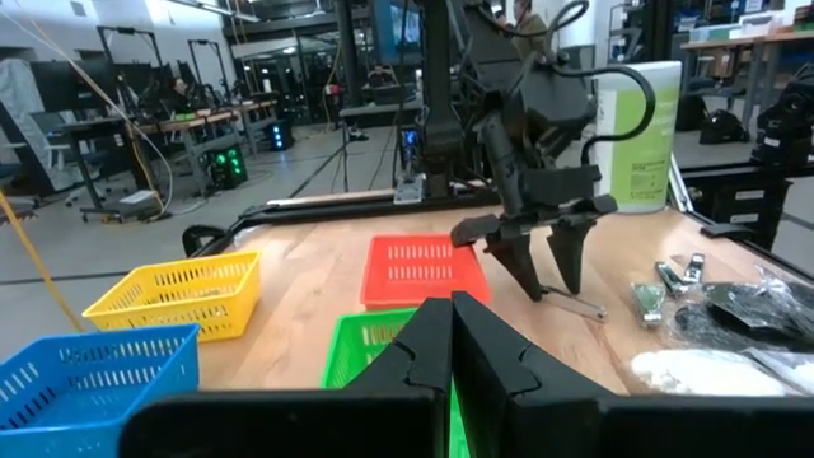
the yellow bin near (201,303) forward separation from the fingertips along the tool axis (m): 0.257
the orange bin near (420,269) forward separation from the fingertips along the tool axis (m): 0.326
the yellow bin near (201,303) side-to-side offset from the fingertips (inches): 8.5 left
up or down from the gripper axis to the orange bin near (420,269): down
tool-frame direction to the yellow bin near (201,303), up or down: down
